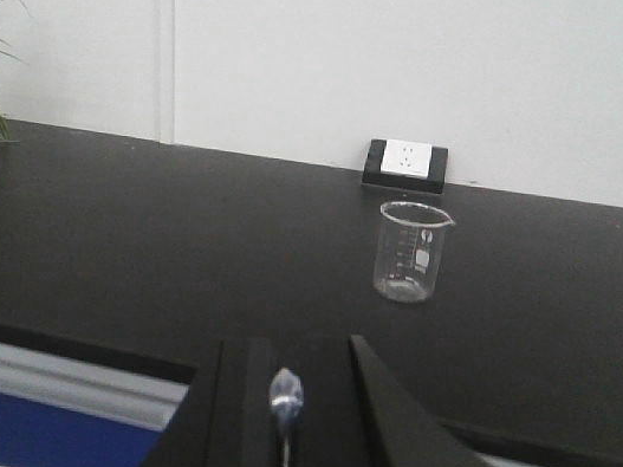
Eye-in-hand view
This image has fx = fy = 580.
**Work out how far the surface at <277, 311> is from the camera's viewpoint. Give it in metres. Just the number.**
0.618

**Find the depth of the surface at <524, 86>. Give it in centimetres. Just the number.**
106.2

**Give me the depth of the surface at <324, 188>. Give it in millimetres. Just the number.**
1047

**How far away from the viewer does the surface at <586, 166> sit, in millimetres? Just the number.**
1092

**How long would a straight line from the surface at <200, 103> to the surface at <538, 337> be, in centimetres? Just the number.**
83.2

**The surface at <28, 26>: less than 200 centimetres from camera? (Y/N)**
Y.

